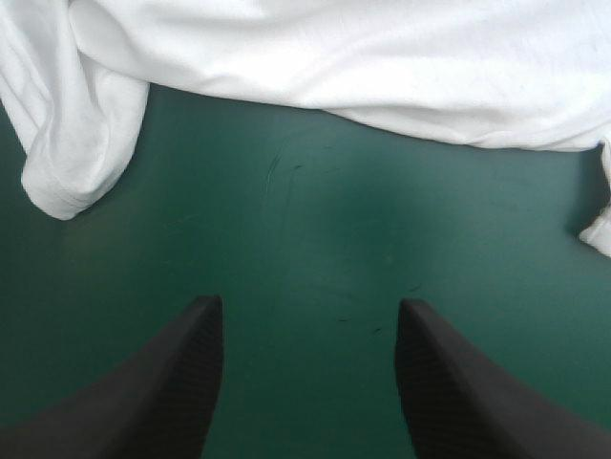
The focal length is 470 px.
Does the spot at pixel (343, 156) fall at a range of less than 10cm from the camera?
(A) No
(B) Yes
(A)
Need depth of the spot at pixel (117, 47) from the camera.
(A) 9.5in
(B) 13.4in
(A)
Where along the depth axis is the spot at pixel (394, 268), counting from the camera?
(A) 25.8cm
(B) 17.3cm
(A)
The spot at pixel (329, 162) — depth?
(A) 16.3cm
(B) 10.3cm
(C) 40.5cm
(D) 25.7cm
(D)
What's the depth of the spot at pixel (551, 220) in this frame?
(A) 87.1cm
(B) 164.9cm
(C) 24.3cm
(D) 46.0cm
(C)
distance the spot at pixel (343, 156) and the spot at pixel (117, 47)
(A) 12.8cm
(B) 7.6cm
(A)
